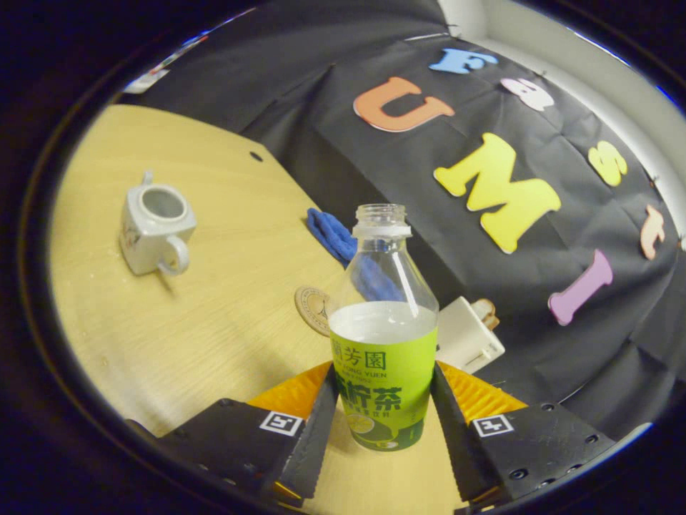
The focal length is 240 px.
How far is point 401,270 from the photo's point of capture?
109 millimetres

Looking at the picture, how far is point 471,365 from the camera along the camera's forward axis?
382 mm

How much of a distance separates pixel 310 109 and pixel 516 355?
1261mm

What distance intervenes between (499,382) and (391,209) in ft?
2.681

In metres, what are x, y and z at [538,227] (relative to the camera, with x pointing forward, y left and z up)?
(0.502, -0.580, 0.112)

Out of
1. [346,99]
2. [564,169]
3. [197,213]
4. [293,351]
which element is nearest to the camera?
[293,351]

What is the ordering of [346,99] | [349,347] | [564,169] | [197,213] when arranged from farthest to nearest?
1. [346,99]
2. [564,169]
3. [197,213]
4. [349,347]

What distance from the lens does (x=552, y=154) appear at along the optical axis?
47.2 centimetres

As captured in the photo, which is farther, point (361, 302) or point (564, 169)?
point (564, 169)

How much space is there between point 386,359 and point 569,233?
0.791 m

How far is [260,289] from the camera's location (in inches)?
11.30

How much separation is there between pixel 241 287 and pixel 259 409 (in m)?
0.214

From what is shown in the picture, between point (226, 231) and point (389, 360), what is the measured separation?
32.5 centimetres

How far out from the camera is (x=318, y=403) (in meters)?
0.086

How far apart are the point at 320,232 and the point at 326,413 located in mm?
482

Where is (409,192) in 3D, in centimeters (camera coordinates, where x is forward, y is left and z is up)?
(63.4, -19.1, 21.9)

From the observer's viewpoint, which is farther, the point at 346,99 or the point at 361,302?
the point at 346,99

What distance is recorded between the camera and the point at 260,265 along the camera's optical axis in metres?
0.327

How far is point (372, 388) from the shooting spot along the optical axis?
97 millimetres

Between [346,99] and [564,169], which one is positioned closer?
[564,169]

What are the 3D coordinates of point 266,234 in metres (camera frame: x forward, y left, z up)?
(0.401, 0.141, 0.046)

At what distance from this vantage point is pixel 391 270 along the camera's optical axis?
10.9 centimetres

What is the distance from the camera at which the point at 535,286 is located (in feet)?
1.638
